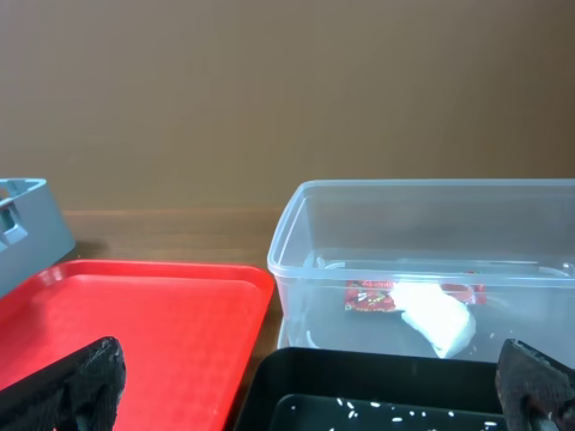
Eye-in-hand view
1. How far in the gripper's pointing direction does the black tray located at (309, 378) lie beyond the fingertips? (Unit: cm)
Around 15 cm.
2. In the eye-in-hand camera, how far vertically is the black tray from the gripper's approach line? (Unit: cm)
Down by 17 cm.
